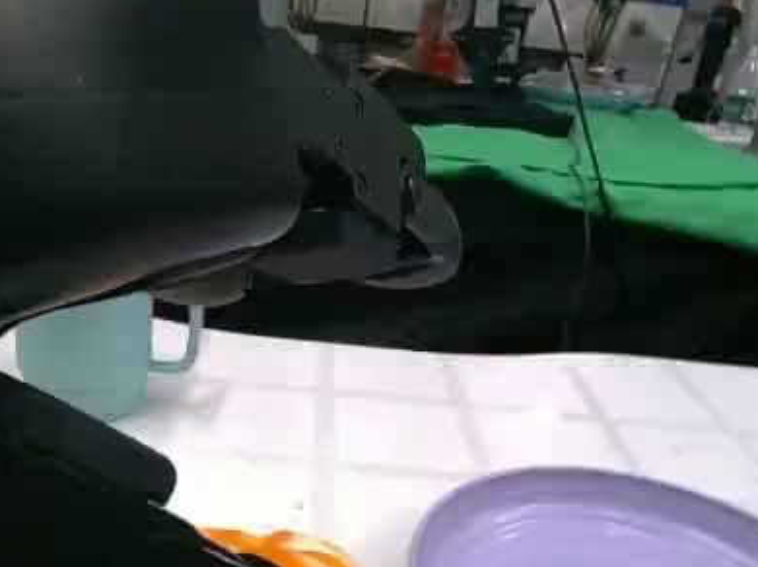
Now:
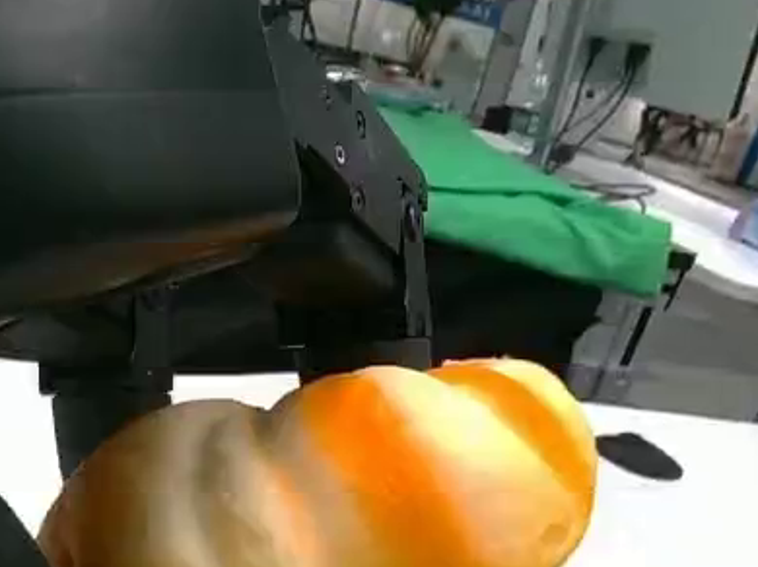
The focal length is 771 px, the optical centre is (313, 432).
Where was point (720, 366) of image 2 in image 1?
out of view
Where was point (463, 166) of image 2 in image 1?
[695, 162]
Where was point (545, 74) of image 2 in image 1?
out of view
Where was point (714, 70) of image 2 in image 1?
out of view
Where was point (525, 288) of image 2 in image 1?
out of view
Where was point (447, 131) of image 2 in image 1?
[666, 128]
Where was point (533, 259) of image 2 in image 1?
out of view
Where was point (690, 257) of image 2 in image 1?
out of view
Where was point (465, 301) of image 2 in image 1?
[704, 290]
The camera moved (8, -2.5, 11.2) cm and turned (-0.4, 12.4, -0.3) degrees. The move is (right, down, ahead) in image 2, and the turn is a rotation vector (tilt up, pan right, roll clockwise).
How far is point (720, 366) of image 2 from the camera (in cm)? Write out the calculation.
Same point in image 1: out of view, so can't triangulate
Depth by eye ≈ 260.1 cm
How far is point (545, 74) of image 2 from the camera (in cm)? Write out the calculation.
Same point in image 1: out of view, so can't triangulate
Depth by eye ≈ 133.2 cm
